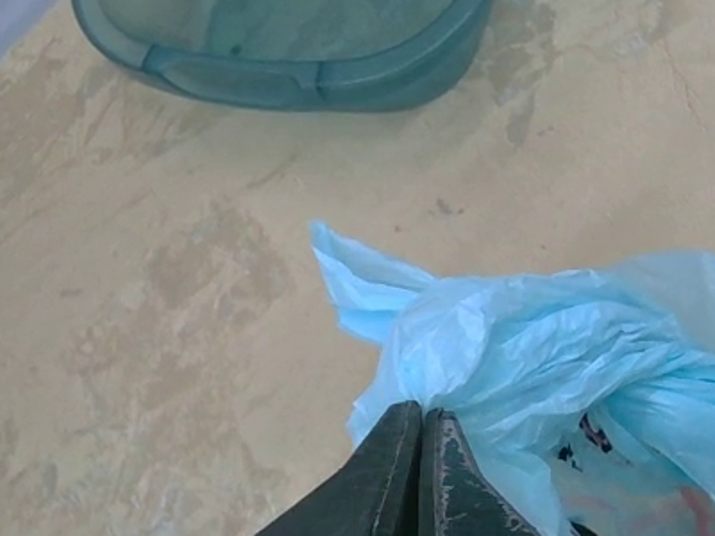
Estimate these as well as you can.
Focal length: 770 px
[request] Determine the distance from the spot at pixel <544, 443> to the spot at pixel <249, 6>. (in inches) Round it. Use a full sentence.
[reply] The distance from the spot at pixel <544, 443> to the spot at pixel <249, 6> is 17 in.
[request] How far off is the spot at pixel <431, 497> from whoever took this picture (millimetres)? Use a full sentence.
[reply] The distance between the lens and the spot at pixel <431, 497> is 97 mm.
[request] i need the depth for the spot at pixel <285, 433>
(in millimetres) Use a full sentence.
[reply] The camera sees the spot at pixel <285, 433> at a depth of 422 mm.
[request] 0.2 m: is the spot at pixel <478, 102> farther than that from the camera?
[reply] yes
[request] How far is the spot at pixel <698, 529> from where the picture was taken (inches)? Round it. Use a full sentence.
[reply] In camera coordinates, the spot at pixel <698, 529> has a depth of 7 in.
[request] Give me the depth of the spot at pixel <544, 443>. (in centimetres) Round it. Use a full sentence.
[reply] Along the camera's viewing axis, the spot at pixel <544, 443> is 15 cm out.
